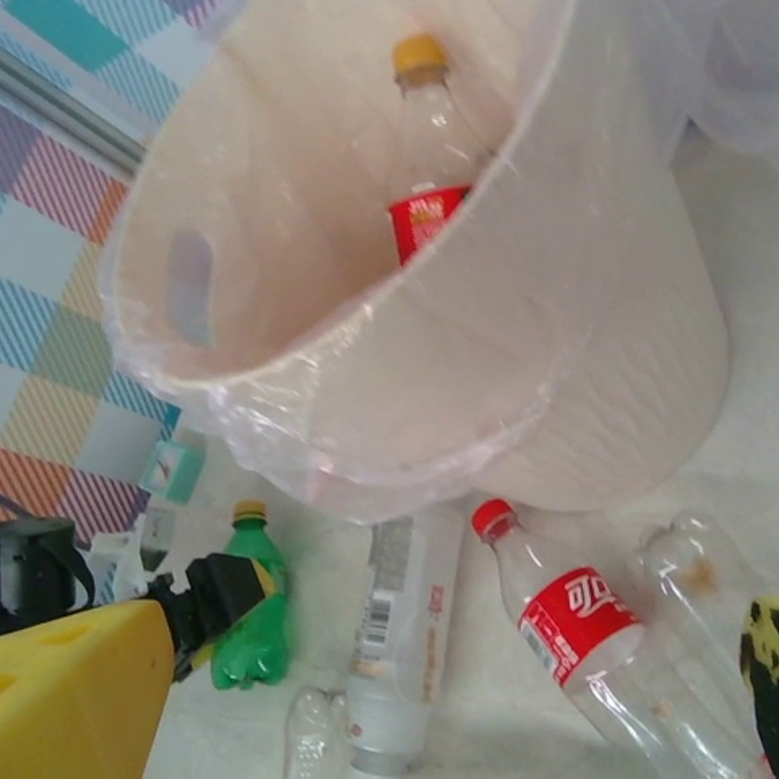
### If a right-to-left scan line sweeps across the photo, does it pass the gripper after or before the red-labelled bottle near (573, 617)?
After

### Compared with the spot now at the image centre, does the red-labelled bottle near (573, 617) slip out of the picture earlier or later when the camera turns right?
Later

